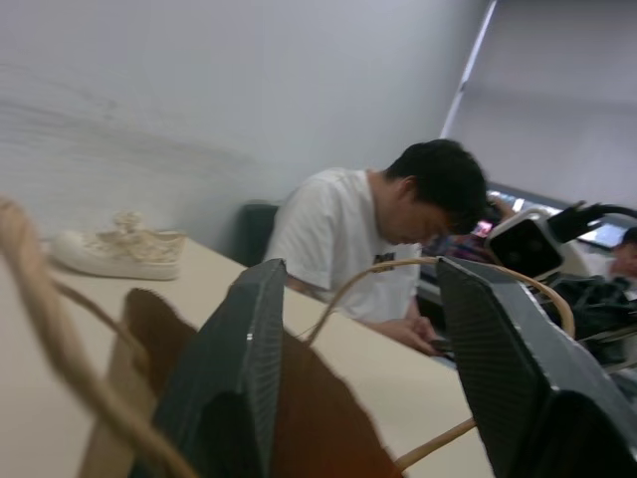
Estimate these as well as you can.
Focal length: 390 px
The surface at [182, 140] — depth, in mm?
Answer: 869 millimetres
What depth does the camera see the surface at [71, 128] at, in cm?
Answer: 62.9 centimetres
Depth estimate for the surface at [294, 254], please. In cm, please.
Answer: 90.1 centimetres
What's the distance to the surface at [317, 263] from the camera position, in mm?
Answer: 914 millimetres
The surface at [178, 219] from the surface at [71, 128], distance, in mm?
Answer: 338 millimetres
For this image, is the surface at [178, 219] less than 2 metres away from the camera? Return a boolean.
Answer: true
